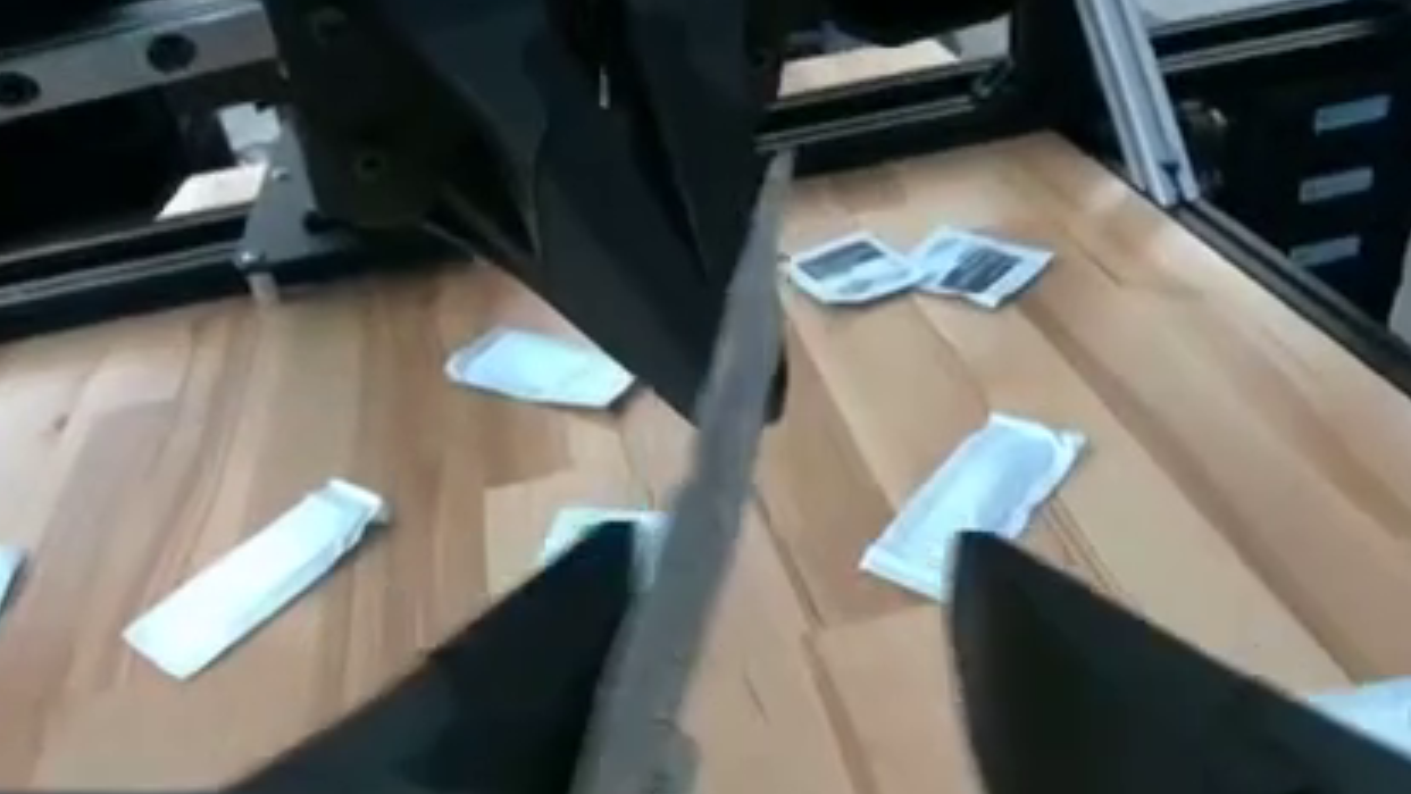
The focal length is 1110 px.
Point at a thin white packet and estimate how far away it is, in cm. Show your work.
Position in the image: (189, 628)
Edge pixels: (148, 659), (373, 493)
Apparent size = √((373 − 148)² + (659 − 493)²) = 280 px
Real size ≈ 9.0 cm
Depth = focal length × real size / apparent size = 1110 × 9.0 / 280 = 35.7 cm
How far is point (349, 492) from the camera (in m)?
0.41
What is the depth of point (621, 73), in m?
0.14
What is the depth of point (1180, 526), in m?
0.34
